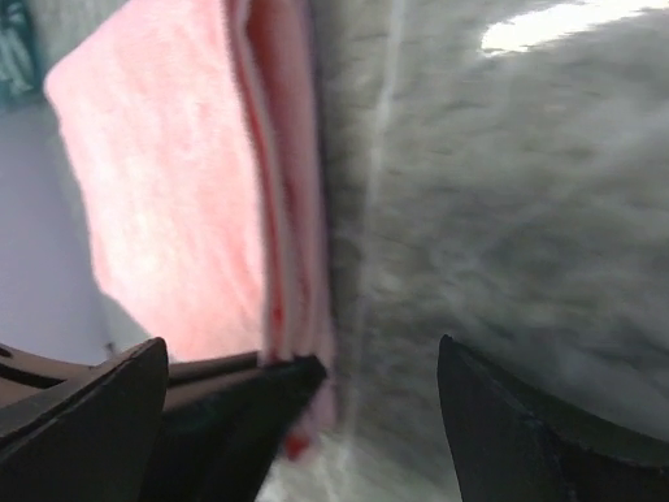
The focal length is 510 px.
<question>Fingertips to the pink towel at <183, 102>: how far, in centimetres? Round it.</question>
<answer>It's 11cm.</answer>
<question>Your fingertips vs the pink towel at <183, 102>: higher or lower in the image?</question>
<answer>In the image, the fingertips appear lower than the pink towel at <183, 102>.</answer>
